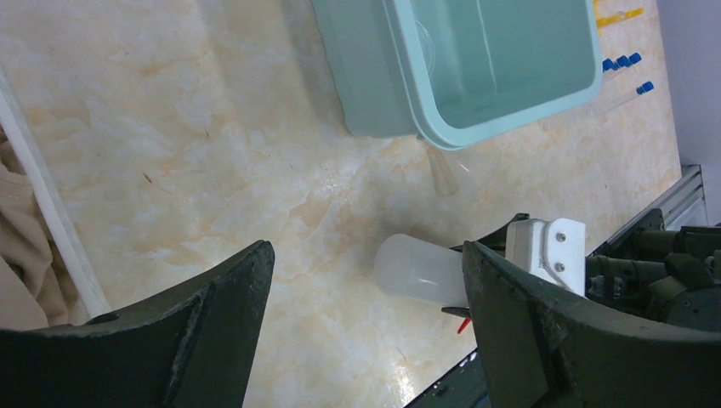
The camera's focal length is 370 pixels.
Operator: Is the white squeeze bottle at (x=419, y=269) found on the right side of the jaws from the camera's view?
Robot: Yep
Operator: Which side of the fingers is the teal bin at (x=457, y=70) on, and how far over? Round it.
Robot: Right by 10 cm
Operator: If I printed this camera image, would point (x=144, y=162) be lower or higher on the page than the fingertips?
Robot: Higher
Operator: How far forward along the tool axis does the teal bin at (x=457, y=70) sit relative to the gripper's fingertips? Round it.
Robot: 31 cm
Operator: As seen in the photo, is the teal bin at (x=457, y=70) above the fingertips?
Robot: Yep
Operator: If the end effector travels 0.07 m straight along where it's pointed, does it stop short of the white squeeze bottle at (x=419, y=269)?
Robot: Yep
